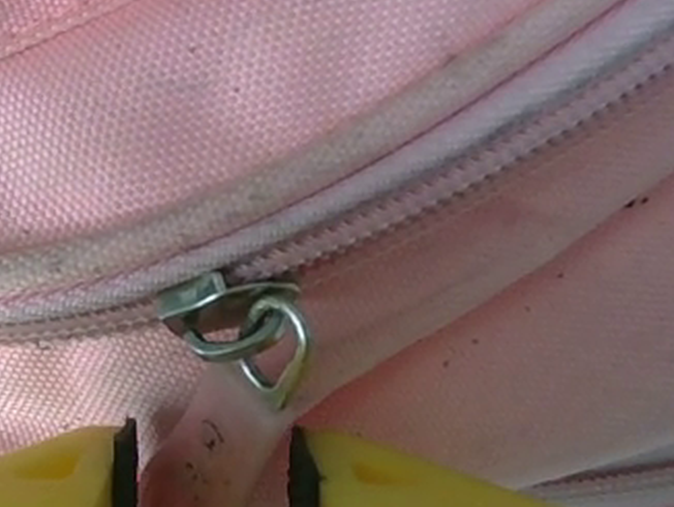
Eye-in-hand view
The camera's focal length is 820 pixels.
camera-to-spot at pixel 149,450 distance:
9.5 cm.
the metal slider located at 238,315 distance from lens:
8.4 cm.
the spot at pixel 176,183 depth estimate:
8.0 cm.
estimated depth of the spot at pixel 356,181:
8.1 cm.
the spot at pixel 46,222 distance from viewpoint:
8.0 cm.
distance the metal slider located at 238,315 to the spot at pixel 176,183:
1.5 cm.
